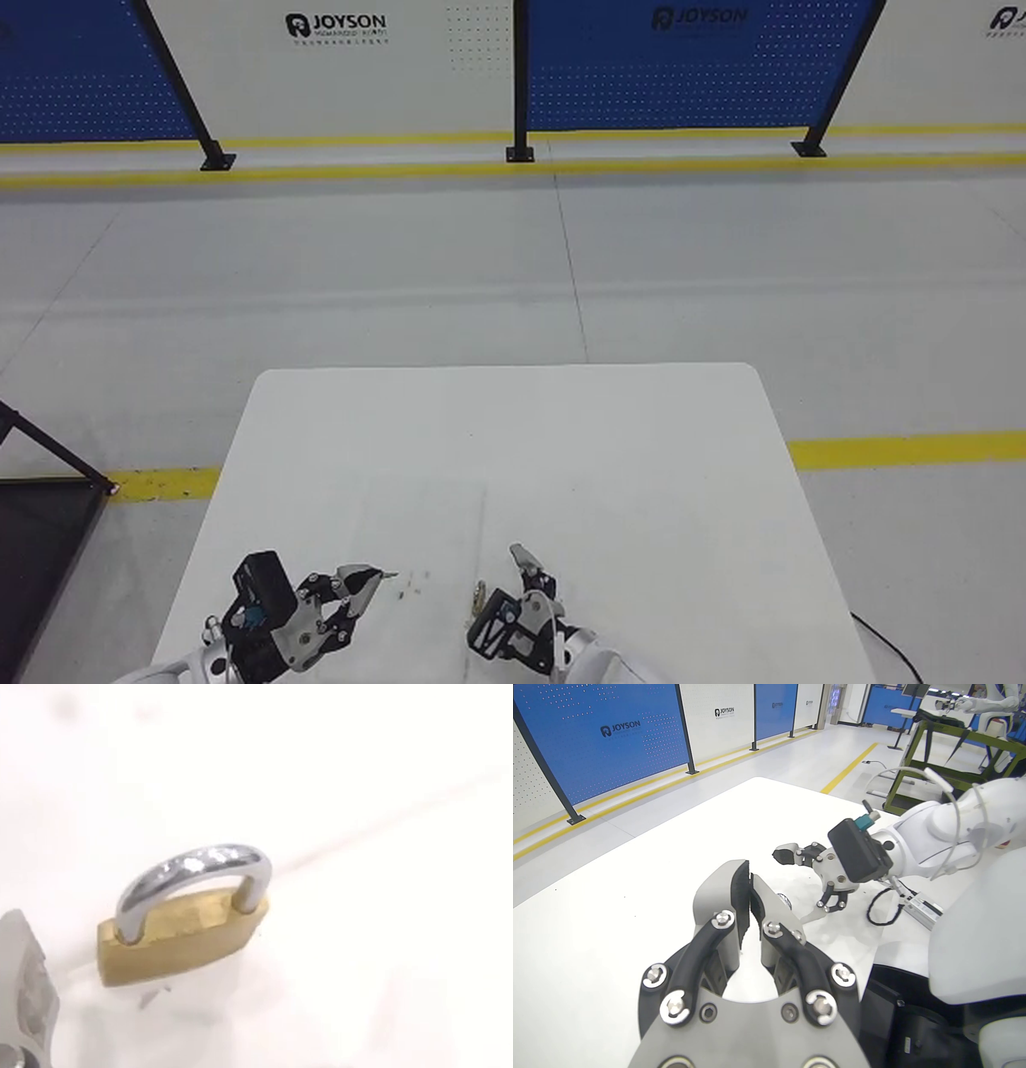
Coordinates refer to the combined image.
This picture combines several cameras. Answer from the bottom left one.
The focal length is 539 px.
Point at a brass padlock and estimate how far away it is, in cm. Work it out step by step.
Location: (182, 928)
Opposite edges: (97, 942), (269, 883)
Size in the image = √((269 − 97)² + (942 − 883)²) = 182 px
Real size ≈ 4.5 cm
Depth = focal length × real size / size in the image = 539 × 4.5 / 182 = 13.3 cm
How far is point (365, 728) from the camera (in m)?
0.242
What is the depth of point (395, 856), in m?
0.217
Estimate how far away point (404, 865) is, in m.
0.216
